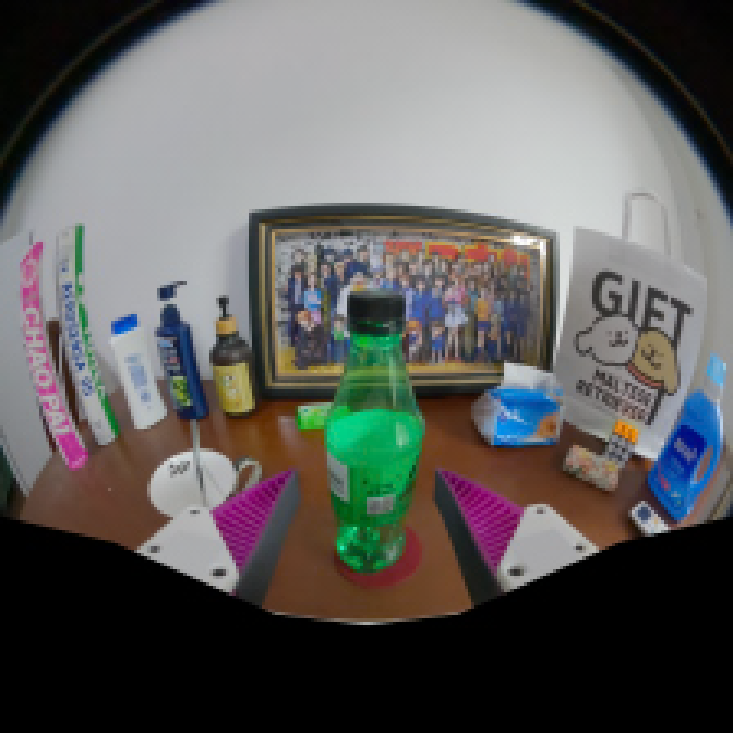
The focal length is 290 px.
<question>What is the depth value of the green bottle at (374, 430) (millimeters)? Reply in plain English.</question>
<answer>The green bottle at (374, 430) lies at roughly 150 mm from the camera.</answer>
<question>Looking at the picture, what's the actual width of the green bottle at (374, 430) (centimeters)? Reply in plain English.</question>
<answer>A gripper closing on the green bottle at (374, 430) needs an opening of about 5.7 cm.</answer>
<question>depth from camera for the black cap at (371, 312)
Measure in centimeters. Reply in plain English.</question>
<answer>The distance from the camera to the black cap at (371, 312) is 13.6 cm.</answer>
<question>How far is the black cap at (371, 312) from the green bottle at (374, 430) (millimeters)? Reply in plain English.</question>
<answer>The green bottle at (374, 430) lies at a distance from the black cap at (371, 312) of about 62 mm.</answer>
